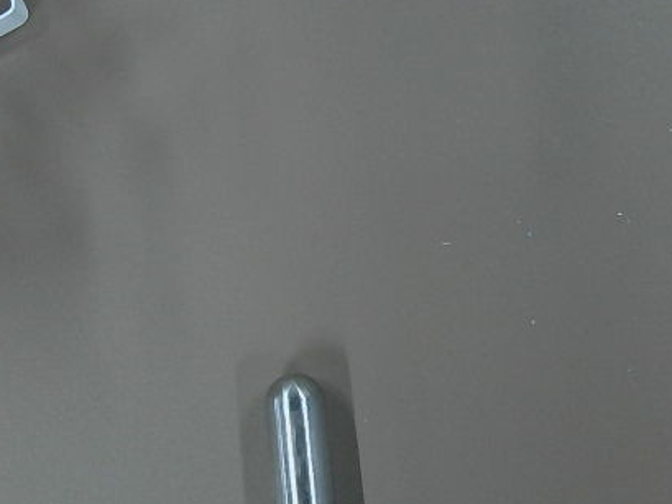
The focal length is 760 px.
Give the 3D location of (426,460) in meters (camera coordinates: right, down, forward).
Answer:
(0.038, 0.087, 0.325)

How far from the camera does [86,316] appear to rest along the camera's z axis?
326mm

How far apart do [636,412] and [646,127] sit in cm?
12.1

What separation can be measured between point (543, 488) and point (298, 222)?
0.495 feet

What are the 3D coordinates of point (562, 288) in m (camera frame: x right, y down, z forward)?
(0.096, 0.015, 0.325)

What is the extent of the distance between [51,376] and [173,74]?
139 mm

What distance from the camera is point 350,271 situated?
0.326 meters

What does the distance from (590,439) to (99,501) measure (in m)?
0.207

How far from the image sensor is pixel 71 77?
328mm

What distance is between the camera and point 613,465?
0.324 m

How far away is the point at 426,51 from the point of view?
12.87 inches

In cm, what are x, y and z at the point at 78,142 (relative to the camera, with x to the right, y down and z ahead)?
(-11.2, -4.8, 32.7)

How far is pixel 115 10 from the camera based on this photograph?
1.075ft

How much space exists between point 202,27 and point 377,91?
0.081m

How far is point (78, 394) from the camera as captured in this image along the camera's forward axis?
326 mm

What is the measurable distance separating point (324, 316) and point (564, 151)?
0.124m

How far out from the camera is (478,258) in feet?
1.068

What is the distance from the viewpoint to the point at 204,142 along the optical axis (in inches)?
12.87
